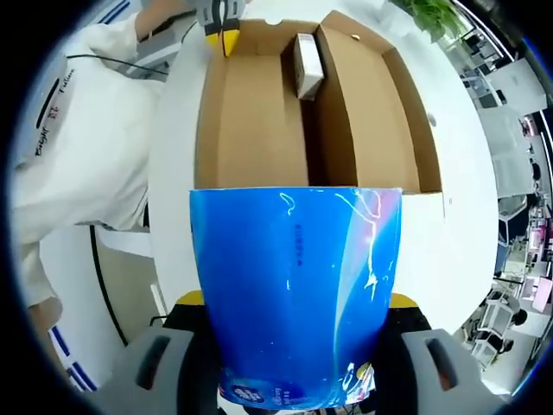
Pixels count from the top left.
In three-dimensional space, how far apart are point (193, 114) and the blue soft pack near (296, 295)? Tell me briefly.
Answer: 0.289 m
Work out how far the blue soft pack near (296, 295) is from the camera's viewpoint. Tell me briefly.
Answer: I'd say 0.063 m.
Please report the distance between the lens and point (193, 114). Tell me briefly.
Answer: The camera is 0.225 m from point (193, 114).
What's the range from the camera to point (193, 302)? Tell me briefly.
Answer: Around 0.077 m.
